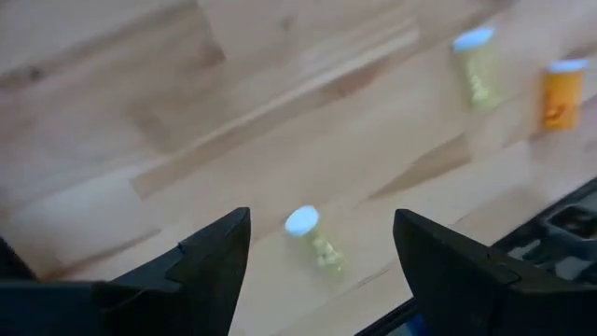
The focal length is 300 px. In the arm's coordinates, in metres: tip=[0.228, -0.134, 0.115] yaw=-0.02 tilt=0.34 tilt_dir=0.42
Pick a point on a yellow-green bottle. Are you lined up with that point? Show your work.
Yellow-green bottle: pixel (314, 237)
Where the gripper would land: (263, 162)
Error right in the image ≈ 0.041 m
Error up in the image ≈ -0.067 m
Image right, in the arm's axes = (cos(yaw), sin(yaw)) = (cos(-0.02), sin(-0.02)) = (1.000, -0.020)
Image up, in the arm's axes = (-sin(yaw), cos(yaw)) = (0.020, 1.000)
Move = error right × image right + error up × image up = 0.041 × (1.000, -0.020) + (-0.067) × (0.020, 1.000) = (0.040, -0.068) m
Goal = tip + move = (0.228, -0.134) + (0.040, -0.068) = (0.268, -0.202) m
Length of the move = √(0.040² + (-0.068)²) = 0.079 m
Lined up (within 0.02 m)? 0.079 ≥ 0.02, so no
